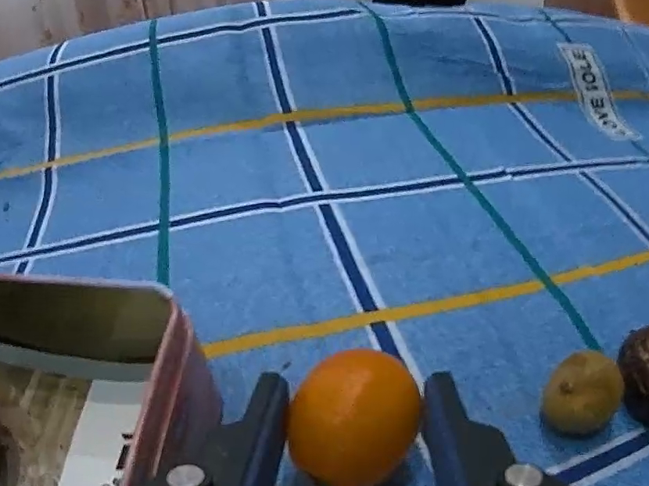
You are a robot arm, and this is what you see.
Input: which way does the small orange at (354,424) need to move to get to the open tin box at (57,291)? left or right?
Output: left
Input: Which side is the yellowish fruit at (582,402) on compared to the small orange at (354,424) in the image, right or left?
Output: right
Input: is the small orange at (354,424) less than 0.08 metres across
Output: yes
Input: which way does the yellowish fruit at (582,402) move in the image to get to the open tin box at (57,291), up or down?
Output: up
